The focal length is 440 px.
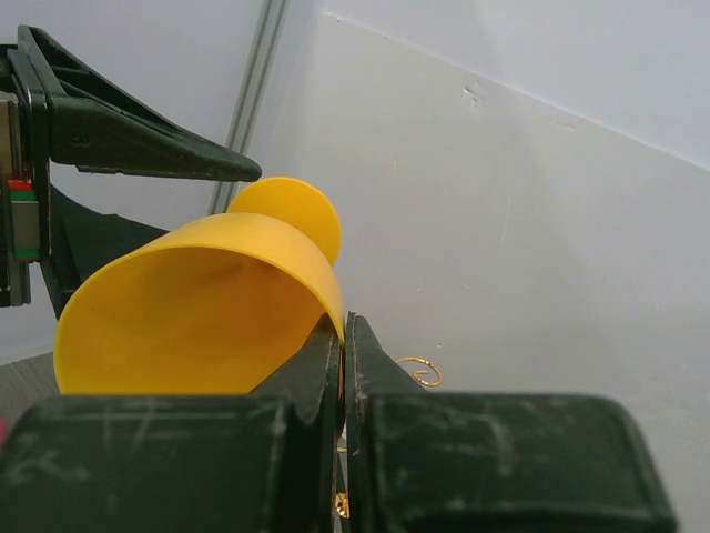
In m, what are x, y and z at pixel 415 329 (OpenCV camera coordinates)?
(0.100, 0.087, 0.660)

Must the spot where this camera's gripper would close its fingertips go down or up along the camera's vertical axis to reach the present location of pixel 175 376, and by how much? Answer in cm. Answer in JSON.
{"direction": "down", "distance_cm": 2.0}

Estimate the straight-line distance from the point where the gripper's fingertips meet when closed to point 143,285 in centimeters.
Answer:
6.7

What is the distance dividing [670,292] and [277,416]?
1.851 ft

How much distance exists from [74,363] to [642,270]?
0.55 metres

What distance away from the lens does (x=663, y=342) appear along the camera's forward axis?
483 mm

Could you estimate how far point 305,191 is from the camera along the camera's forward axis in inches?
10.44

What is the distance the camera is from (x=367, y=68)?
642 mm

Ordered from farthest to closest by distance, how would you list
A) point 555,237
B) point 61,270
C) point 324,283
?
point 555,237 → point 61,270 → point 324,283

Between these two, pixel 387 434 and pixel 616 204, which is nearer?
pixel 387 434

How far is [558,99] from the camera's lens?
510mm

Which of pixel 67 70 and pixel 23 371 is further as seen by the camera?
pixel 23 371

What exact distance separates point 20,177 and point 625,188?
543 mm

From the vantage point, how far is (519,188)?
0.55 m

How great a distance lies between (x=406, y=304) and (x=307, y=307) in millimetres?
497

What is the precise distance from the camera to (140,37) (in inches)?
23.32

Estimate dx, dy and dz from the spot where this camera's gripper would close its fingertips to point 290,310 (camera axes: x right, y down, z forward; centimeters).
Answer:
(-2.2, -0.2, 3.0)

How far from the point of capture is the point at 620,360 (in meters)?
0.51

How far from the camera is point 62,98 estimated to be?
5.32 inches

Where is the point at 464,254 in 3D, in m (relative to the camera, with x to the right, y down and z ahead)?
(0.159, -0.023, 0.600)

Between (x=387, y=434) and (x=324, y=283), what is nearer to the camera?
(x=387, y=434)

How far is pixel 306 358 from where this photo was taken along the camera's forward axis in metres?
0.10

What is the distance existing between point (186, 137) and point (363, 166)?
0.50 meters

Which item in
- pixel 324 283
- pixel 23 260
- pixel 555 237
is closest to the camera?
pixel 324 283

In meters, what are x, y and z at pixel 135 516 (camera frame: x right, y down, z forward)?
(-0.014, 0.016, 0.029)

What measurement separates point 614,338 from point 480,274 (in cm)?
17.3

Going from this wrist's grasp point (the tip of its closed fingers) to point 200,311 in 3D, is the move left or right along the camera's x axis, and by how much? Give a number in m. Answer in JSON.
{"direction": "left", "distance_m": 0.055}
